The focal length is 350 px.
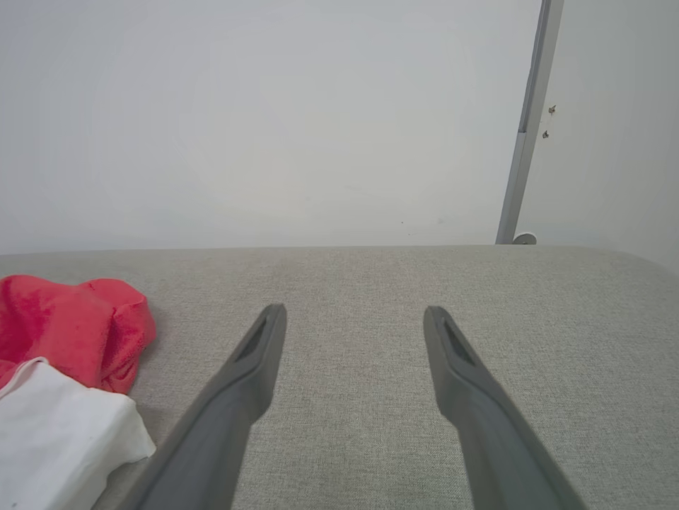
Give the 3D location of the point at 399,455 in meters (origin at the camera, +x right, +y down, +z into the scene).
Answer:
(0.036, 0.121, 0.207)

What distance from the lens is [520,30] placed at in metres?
0.467

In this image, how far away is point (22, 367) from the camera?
20.5 cm

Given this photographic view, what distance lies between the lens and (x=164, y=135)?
1.807ft

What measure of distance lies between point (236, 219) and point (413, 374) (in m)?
0.461

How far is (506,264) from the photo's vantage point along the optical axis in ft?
1.269

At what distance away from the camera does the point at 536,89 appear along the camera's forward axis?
0.522m

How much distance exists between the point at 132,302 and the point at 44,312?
0.057 meters

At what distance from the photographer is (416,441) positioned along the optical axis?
0.213 m

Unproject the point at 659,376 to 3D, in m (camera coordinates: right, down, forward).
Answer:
(0.242, 0.092, 0.250)

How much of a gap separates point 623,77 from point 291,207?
0.581 meters

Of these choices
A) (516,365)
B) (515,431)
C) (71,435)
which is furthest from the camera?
(516,365)

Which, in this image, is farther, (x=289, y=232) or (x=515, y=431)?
(x=289, y=232)

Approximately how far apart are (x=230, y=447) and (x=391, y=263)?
338 mm

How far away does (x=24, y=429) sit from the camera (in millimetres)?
186

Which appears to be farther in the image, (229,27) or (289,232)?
(289,232)

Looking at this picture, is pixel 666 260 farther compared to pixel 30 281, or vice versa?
pixel 666 260

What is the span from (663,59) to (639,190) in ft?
0.733

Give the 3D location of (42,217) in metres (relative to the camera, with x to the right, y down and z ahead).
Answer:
(-0.540, -0.067, 0.629)

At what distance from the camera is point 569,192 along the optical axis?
63.4 centimetres

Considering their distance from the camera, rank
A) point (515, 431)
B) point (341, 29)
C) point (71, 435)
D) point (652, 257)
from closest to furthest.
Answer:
point (515, 431)
point (71, 435)
point (341, 29)
point (652, 257)

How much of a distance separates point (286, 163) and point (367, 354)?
0.387 m

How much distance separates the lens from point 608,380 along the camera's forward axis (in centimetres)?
24.8
